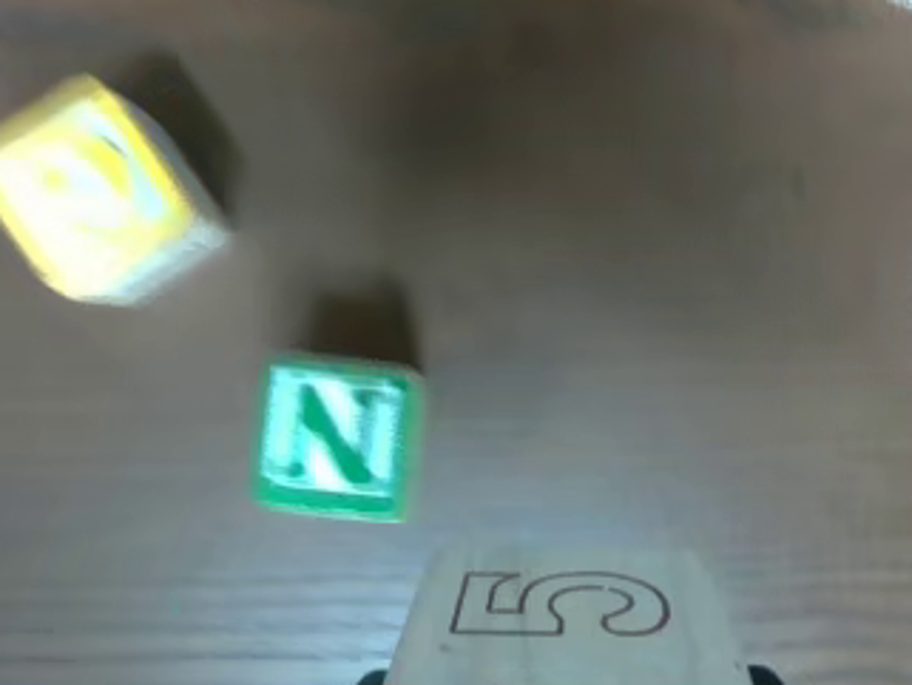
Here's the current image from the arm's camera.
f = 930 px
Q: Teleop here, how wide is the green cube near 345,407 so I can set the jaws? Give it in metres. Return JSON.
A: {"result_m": 0.031}
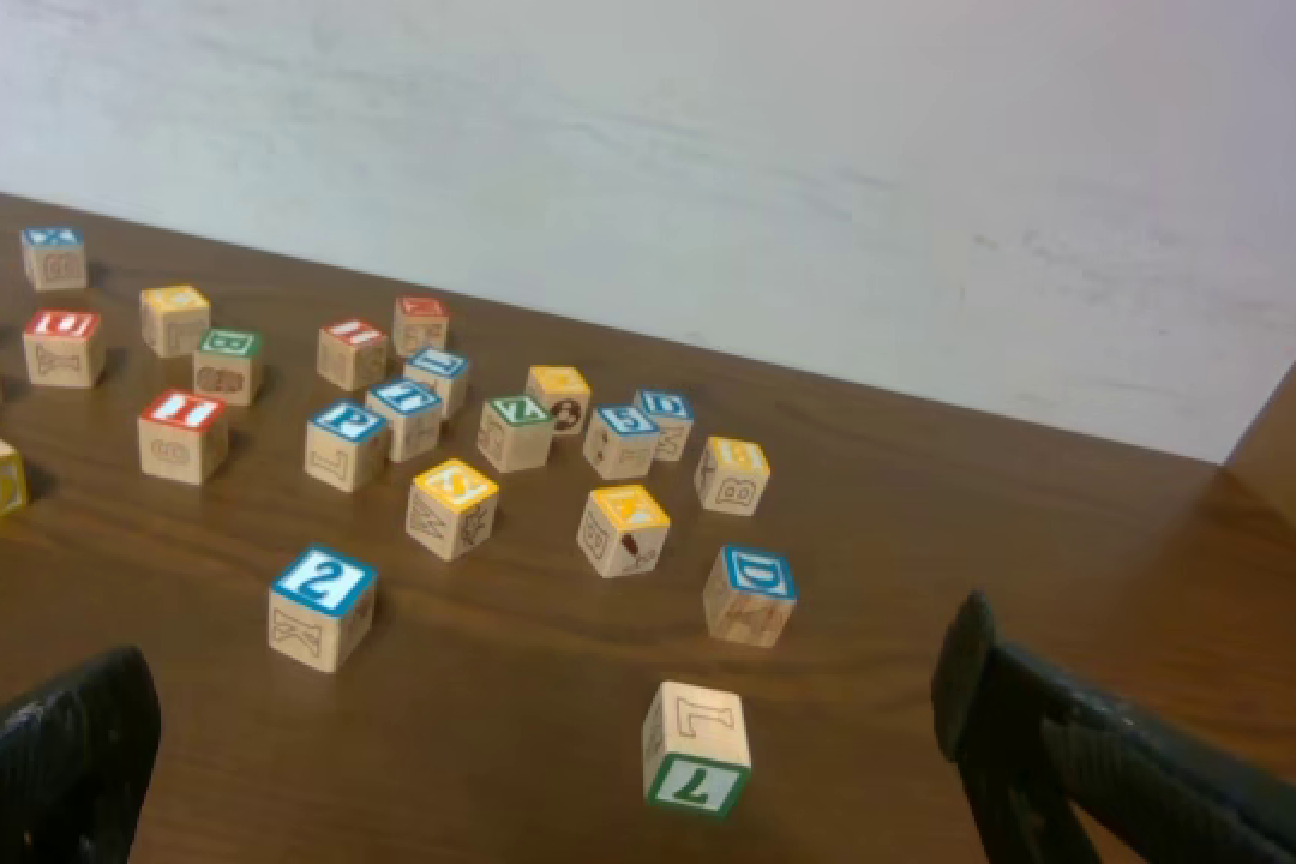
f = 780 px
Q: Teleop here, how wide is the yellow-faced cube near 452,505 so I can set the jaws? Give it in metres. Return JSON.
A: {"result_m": 0.043}
